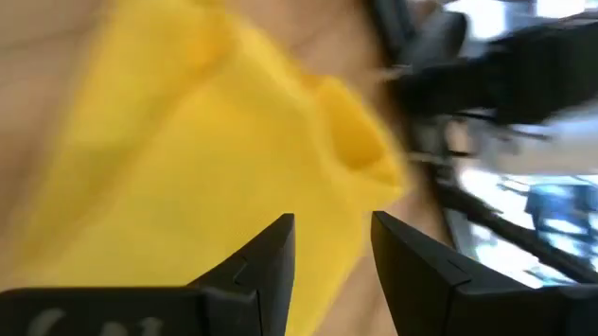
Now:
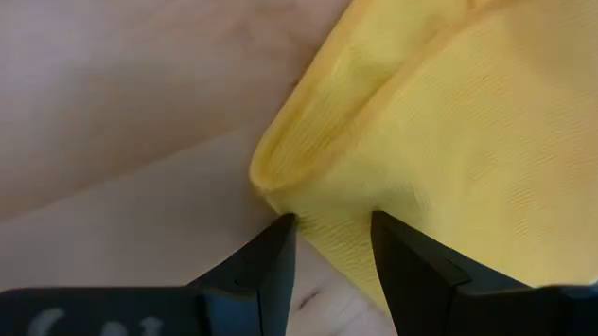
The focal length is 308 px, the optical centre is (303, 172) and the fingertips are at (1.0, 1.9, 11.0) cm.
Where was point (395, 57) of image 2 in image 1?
[117, 137]
